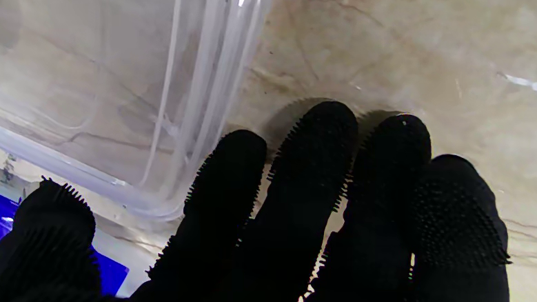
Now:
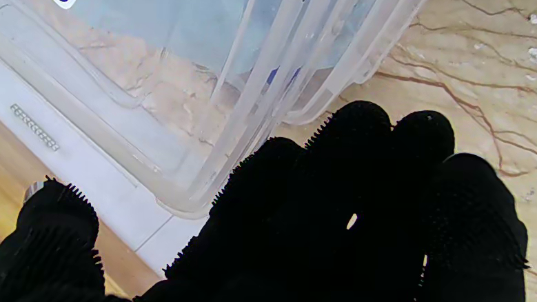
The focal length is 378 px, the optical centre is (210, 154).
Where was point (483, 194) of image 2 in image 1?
on the gripper
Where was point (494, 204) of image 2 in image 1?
on the gripper
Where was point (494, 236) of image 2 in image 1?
on the gripper
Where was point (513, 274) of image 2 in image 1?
on the gripper
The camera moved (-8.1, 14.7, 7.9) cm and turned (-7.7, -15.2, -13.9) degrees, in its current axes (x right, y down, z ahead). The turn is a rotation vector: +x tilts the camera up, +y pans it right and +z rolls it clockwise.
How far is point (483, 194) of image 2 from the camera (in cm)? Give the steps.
In image 1: it moves with the camera, so can't triangulate
Estimated depth ≈ 8.9 cm
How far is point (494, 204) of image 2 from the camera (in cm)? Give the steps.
In image 1: it moves with the camera, so can't triangulate
Estimated depth ≈ 8.8 cm
